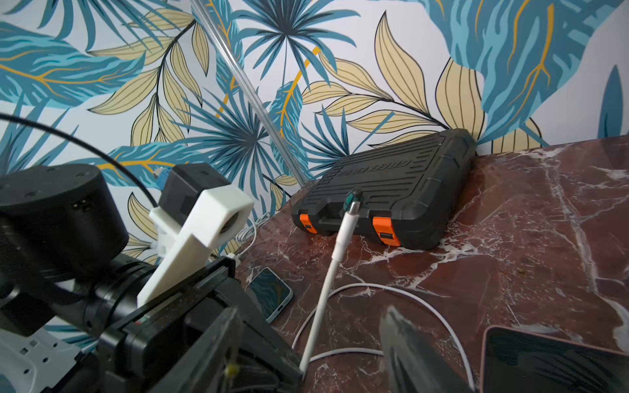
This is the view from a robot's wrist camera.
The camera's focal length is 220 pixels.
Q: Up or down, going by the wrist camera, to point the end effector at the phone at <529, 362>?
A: down
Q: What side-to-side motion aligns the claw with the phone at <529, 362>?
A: 194 mm right
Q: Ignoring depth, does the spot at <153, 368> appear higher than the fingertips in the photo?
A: no
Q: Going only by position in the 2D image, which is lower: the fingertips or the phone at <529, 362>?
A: the phone at <529, 362>
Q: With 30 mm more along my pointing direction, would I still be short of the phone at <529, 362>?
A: yes
